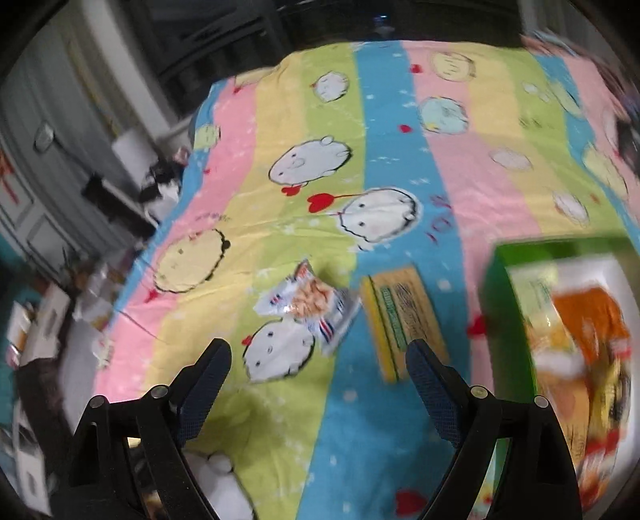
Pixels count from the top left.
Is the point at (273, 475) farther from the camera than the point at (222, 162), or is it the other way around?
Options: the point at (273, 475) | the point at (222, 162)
the point at (222, 162)
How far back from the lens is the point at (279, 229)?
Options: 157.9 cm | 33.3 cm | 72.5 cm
33.3 cm
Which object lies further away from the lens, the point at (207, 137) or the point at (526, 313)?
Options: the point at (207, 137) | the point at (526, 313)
the point at (207, 137)
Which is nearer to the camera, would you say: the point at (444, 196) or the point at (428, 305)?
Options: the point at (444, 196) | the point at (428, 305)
the point at (428, 305)
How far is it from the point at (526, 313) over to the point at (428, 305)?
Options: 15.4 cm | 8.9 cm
8.9 cm
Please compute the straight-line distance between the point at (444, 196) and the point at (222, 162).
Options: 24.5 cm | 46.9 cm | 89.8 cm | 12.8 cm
46.9 cm
